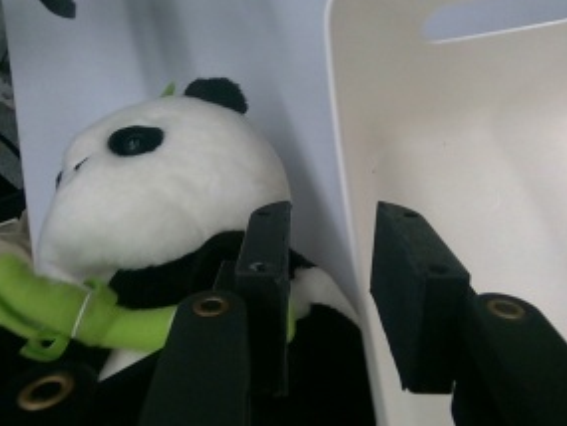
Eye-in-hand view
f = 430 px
**Distance from the panda seen at 156,196 to the spot at 490,18?
(A) 10.6 inches (B) 6.2 inches**
A

**Please report the distance between the lens and the spot at 554,271.
(A) 15.1 inches (B) 9.7 inches**
B

**Is the panda seen at 156,196 or the spot at 130,46 the nearer one?
(A) the spot at 130,46 (B) the panda seen at 156,196**
B

**What's nearer the camera in this picture, the spot at 490,18 or the spot at 235,88?
(A) the spot at 235,88 (B) the spot at 490,18**
A

**Give the 3D distance separating the spot at 285,114 and the spot at 235,88.
(A) 2.9 inches (B) 6.3 inches (C) 4.3 inches**
A

